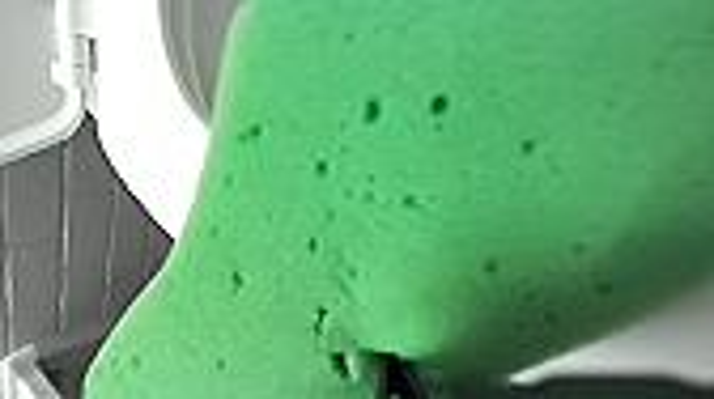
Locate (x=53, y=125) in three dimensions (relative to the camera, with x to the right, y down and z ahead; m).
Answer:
(-0.227, -0.060, 0.285)

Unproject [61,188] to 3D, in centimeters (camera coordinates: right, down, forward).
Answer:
(-45.4, -2.2, 58.7)

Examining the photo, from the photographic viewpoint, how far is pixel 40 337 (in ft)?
2.201

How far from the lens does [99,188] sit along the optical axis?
2.071ft

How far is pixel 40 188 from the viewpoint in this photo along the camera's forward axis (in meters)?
0.565

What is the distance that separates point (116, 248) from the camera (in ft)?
2.305

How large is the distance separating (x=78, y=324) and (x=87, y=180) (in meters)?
0.308

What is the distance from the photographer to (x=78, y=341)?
0.730 meters

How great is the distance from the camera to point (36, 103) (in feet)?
0.906

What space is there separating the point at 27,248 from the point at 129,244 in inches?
6.20

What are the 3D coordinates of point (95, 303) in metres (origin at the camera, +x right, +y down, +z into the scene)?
(-0.492, 0.197, 0.722)

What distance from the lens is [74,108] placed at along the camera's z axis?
286mm

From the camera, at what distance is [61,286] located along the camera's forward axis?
657mm

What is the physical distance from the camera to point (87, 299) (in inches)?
27.75
